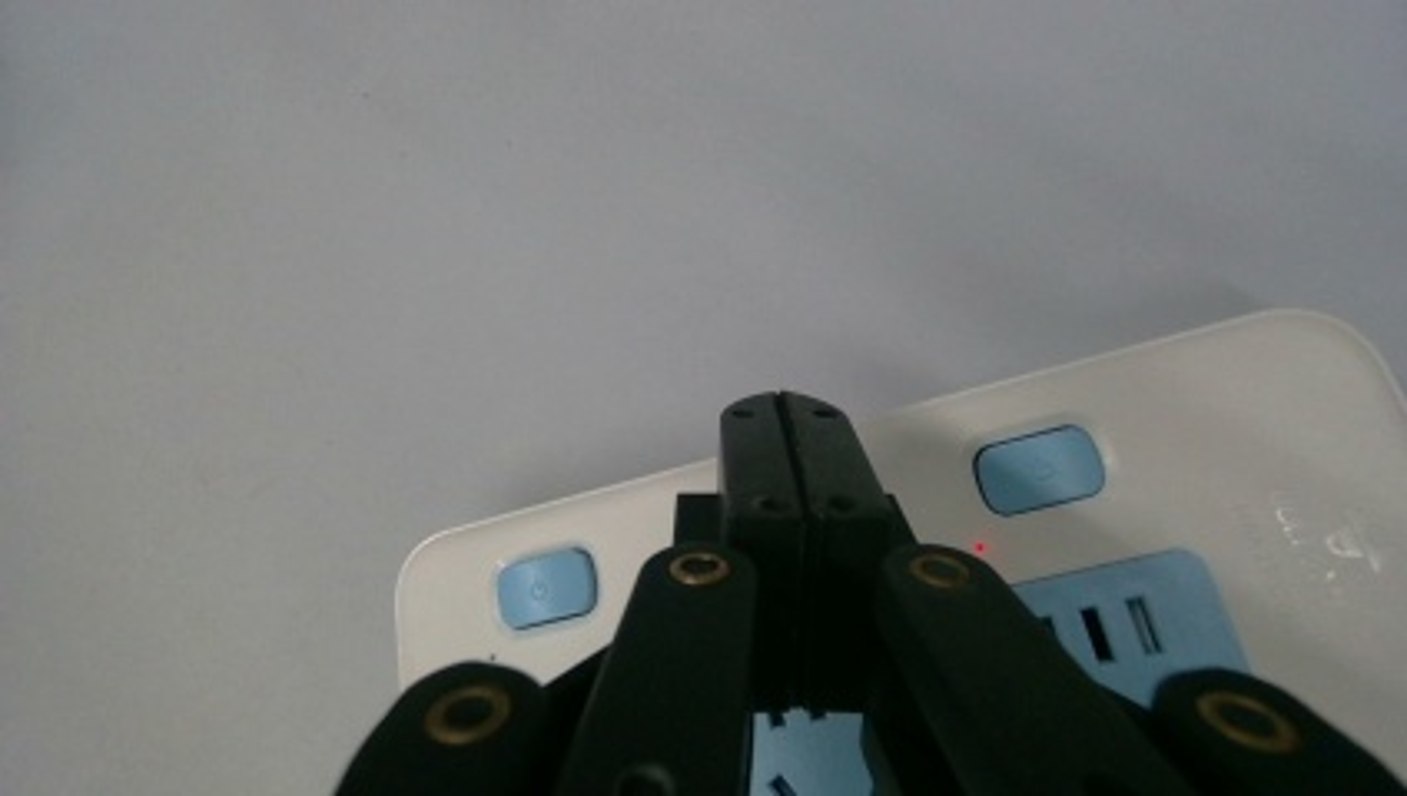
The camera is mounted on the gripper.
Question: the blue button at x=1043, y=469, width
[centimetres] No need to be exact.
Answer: 1 centimeter

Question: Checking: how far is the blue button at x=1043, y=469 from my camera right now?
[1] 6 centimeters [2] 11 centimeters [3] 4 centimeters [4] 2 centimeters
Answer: 2

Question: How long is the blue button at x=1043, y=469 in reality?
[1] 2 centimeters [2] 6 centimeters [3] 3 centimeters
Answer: 1

